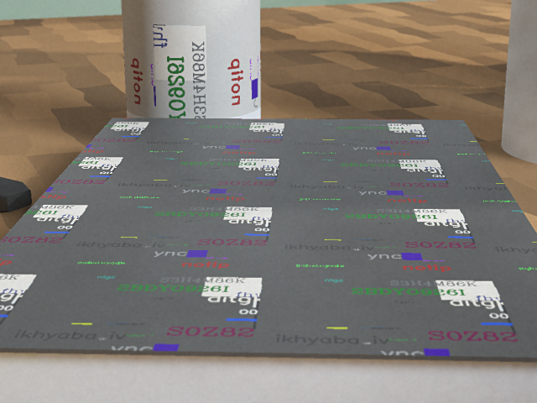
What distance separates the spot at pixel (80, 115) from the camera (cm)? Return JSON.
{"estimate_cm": 46.5}
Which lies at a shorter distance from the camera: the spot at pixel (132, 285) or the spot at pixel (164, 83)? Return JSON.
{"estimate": "spot at pixel (132, 285)"}
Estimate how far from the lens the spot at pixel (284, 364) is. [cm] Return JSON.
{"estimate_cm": 18.8}
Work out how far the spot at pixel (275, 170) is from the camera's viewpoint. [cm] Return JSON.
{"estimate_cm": 30.7}
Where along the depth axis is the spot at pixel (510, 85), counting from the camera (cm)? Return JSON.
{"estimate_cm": 38.8}
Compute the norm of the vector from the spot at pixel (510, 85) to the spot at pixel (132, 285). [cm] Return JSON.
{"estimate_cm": 22.3}
